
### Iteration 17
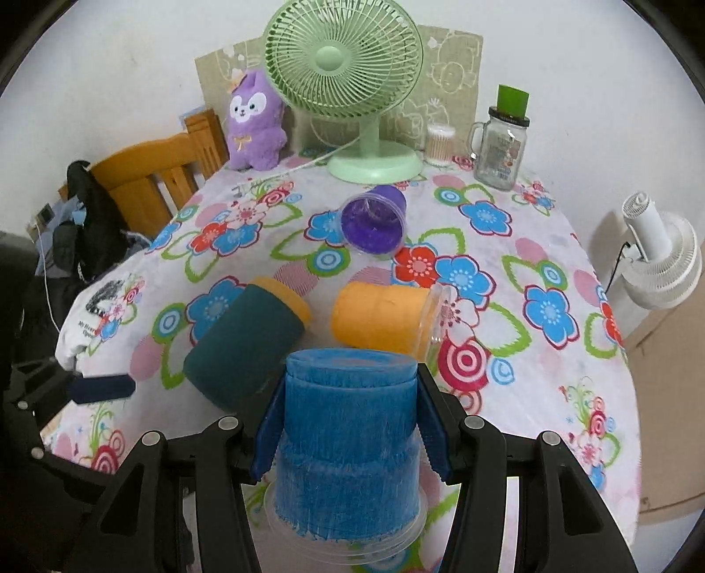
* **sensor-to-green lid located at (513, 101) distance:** 10.9 in

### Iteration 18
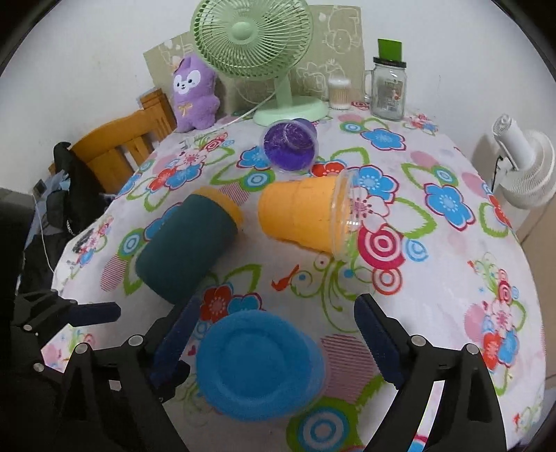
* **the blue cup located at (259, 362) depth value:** 3.1 in
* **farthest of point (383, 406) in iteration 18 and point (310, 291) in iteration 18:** point (310, 291) in iteration 18

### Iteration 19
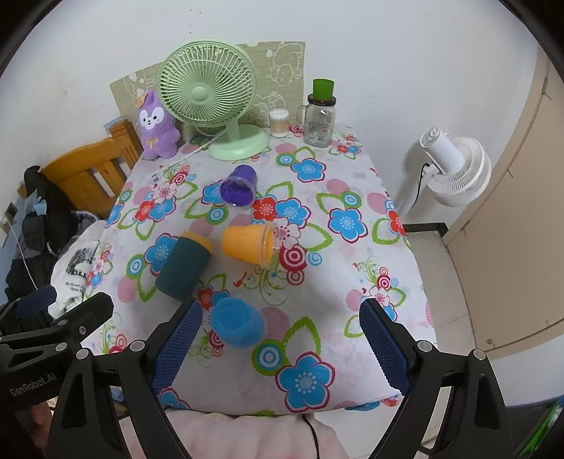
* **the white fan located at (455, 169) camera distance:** 20.8 in
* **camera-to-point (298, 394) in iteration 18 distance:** 2.8 in
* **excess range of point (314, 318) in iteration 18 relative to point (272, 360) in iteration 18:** 3.3 in
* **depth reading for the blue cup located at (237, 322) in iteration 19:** 9.7 in
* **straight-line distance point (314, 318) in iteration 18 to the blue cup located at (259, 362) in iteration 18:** 3.7 in
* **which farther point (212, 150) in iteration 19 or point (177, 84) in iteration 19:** point (212, 150) in iteration 19
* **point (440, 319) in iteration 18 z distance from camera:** 5.4 in
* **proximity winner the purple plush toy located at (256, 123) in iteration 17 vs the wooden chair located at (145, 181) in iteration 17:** the purple plush toy
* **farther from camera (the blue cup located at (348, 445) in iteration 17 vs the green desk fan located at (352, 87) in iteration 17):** the green desk fan
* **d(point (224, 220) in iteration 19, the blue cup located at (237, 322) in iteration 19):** 9.4 in
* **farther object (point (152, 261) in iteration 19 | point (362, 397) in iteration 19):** point (152, 261) in iteration 19
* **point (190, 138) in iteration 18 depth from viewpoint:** 17.9 in
